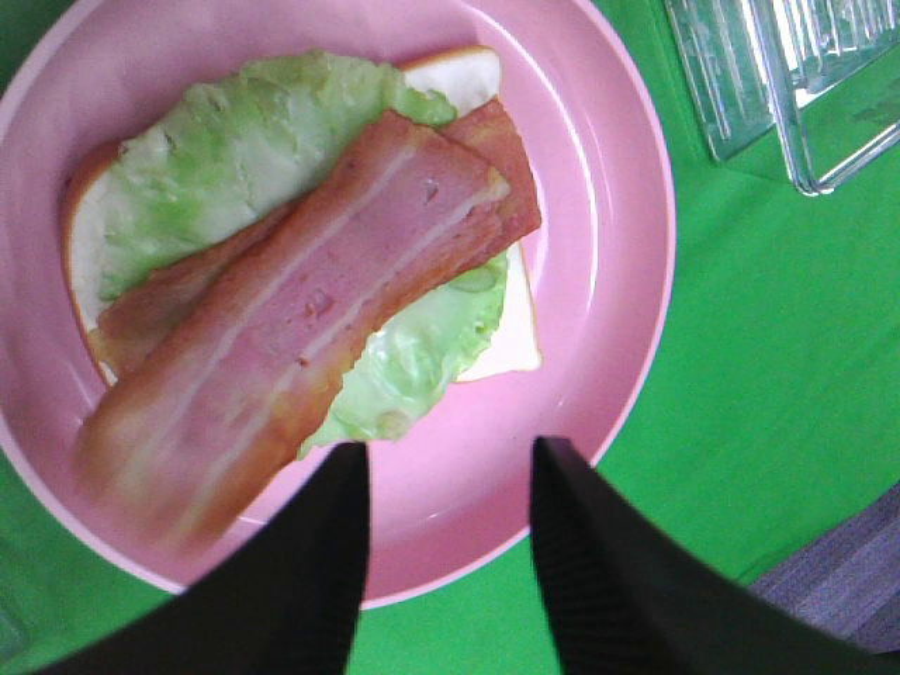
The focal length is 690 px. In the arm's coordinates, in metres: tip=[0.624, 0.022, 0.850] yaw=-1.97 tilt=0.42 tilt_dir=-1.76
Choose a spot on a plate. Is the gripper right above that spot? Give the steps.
Plate: pixel (117, 62)
Going straight down, the gripper lands at: (320, 342)
Offset right in the image ≈ -0.045 m
Offset up in the image ≈ 0.072 m
Image right, in the arm's axes = (cos(yaw), sin(yaw)) = (cos(-1.97), sin(-1.97)) = (-0.389, -0.921)
Image up, in the arm's axes = (-sin(yaw), cos(yaw)) = (0.921, -0.389)
Move = offset right * image right + offset up * image up = -0.045 * (-0.389, -0.921) + 0.072 * (0.921, -0.389) = (0.084, 0.013) m
New position = tip + move = (0.624, 0.022) + (0.084, 0.013) = (0.708, 0.035) m
Distance to move = sqrt(0.084^2 + 0.013^2) = 0.085 m
Lined up (within 0.02 m)? 0.085 >= 0.02, so no
